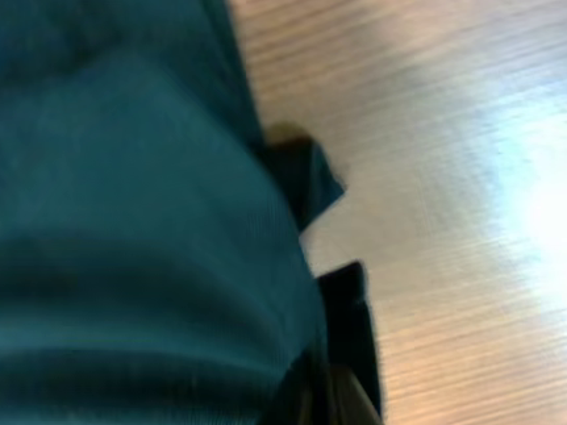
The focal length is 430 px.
The distance between the lens and the point at (58, 126) is 14 cm.
The distance between the lens and the point at (430, 62) is 13 cm.
The distance between the lens and the point at (265, 20) is 12 cm.
The distance between the lens and the point at (245, 307) is 17 cm.
The distance between the lens and the point at (112, 349) is 18 cm.
The distance between the lens and the point at (179, 46) is 13 cm.
The image puts the point at (255, 376) at a depth of 18 cm.
The distance from the point at (255, 376) to the point at (112, 349) is 6 cm.
